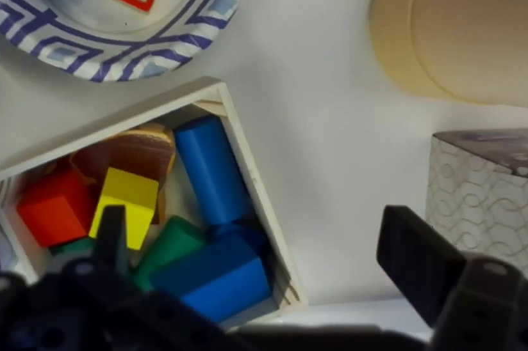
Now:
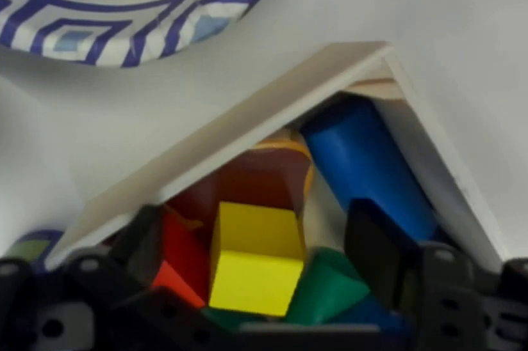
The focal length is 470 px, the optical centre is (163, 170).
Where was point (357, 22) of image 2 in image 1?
[250, 90]
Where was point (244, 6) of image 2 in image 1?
[177, 63]
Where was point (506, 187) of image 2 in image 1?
[321, 220]
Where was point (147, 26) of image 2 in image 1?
[113, 58]
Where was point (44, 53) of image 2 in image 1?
[39, 57]
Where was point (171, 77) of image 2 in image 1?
[120, 93]
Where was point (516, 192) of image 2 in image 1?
[326, 225]
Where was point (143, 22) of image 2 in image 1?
[111, 54]
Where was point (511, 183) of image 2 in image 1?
[324, 218]
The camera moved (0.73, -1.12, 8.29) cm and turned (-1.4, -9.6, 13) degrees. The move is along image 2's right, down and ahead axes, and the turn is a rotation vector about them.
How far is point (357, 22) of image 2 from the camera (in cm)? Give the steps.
Match in image 1: (250, 90)
Lens distortion: small
Without the rotation = (250, 90) rotated by (1.4, 9.6, -13) degrees = (312, 47)
Disparity in x = 312 - 357 = -45 px
Pixels from centre = 312 - 163 = 149 px
Depth = (focal length · move right - pixels from centre · move ahead) / disparity = (470 · 0.73 - 149 · 8.29) / (-45) = (343.1 - 1235.21) / (-45) = -892.11 / (-45) = 19.8 cm
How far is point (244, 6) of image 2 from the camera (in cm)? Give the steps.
Match in image 1: (177, 63)
Lens distortion: small
Without the rotation = (177, 63) rotated by (1.4, 9.6, -13) degrees = (230, 40)
Disparity in y = 40 - 6 = 34 px
Pixels from centre = 40 - 170 = -130 px
Depth = (focal length · move down - pixels from centre · move ahead) / disparity = (470 · (-1.12) - (-130) · 8.29) / 34 = (-526.4 - (-1077.7)) / 34 = 551.3 / 34 = 16.2 cm
